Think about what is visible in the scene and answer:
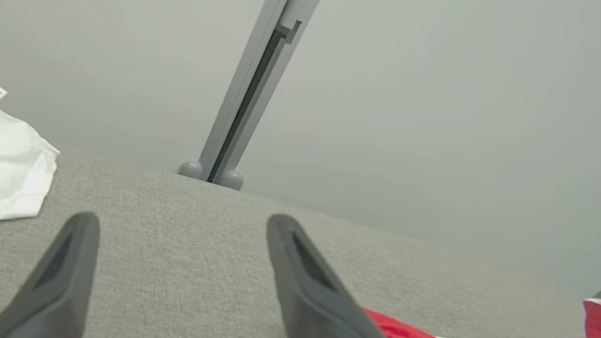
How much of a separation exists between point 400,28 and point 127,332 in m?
0.64

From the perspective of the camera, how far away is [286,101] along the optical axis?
0.75 metres

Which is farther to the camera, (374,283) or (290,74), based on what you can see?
(290,74)

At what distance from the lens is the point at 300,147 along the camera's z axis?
2.639ft

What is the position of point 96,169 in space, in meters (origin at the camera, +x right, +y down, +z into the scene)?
(-0.179, -0.001, 0.377)

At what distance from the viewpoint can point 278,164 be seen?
2.665 ft

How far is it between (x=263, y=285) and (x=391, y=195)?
604mm

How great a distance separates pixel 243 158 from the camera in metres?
0.79

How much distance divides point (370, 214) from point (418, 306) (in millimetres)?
506

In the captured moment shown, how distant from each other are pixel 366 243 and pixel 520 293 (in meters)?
0.20

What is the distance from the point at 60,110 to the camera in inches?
25.31

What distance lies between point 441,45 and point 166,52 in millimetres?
425

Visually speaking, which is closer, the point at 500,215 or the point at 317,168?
the point at 317,168

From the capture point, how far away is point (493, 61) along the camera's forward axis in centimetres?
81.3

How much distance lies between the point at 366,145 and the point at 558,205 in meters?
0.46

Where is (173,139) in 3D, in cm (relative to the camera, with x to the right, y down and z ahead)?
(-20.5, -4.9, 72.3)

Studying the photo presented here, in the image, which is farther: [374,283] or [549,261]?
[549,261]

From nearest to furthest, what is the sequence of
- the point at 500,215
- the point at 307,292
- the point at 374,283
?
the point at 307,292, the point at 374,283, the point at 500,215

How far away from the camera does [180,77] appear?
67.5cm

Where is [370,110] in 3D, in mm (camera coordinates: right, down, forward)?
(110, -95, 802)

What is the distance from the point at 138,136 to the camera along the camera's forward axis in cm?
70.3

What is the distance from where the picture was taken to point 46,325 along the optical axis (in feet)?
0.22

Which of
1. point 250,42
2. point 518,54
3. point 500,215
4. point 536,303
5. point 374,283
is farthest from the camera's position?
point 500,215
